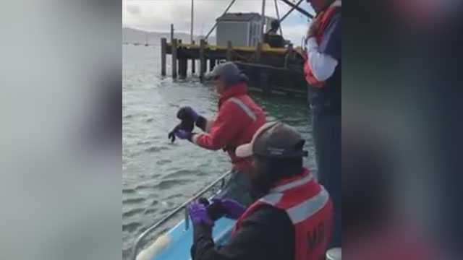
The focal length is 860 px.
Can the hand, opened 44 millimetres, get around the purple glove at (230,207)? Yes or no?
no
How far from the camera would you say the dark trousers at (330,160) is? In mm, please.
approx. 4865 millimetres
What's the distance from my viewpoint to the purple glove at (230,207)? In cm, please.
approx. 482.4 centimetres
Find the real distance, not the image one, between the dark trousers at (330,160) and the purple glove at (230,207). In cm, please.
approx. 62.7 centimetres
